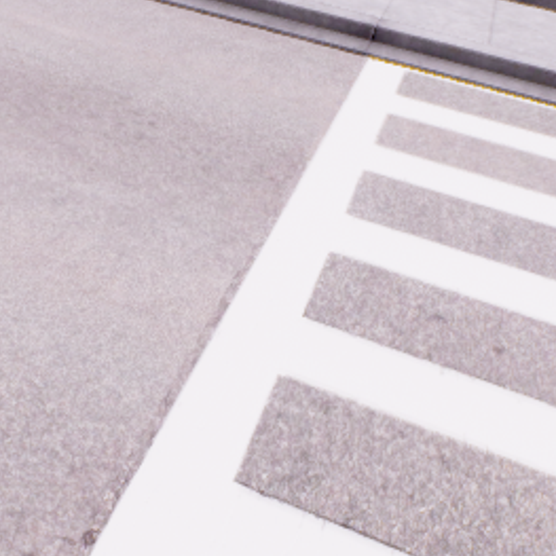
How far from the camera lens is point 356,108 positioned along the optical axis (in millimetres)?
7300

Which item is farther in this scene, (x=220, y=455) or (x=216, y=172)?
(x=216, y=172)

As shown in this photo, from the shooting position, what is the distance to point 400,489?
3566 mm

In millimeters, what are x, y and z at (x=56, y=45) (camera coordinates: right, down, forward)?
(-2445, -2527, 7136)

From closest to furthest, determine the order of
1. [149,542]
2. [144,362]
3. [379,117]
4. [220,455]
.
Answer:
[149,542], [220,455], [144,362], [379,117]

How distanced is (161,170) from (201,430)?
268 centimetres

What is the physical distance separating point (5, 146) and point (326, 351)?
10.4 feet

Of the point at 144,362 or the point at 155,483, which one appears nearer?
the point at 155,483

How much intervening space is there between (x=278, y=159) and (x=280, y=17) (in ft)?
12.2

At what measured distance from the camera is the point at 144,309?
4.18 m

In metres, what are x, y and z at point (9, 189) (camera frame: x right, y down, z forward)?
(-2.04, -0.67, 4.88)

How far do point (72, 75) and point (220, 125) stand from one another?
1659 millimetres

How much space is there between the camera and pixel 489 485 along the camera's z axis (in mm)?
3729

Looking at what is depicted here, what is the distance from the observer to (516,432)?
408 cm

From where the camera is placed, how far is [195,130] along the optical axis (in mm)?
6225

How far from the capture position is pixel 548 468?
3.92 meters

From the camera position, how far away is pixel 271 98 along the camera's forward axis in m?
7.11

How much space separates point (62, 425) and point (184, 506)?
30.1 inches

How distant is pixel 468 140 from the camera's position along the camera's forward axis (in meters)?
7.20

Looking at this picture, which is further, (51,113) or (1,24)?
(1,24)

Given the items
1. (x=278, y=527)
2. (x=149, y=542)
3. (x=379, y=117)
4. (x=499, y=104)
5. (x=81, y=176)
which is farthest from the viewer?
(x=499, y=104)

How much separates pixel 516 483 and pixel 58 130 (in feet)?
14.5

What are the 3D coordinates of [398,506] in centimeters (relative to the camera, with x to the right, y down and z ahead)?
(58, 115, 348)
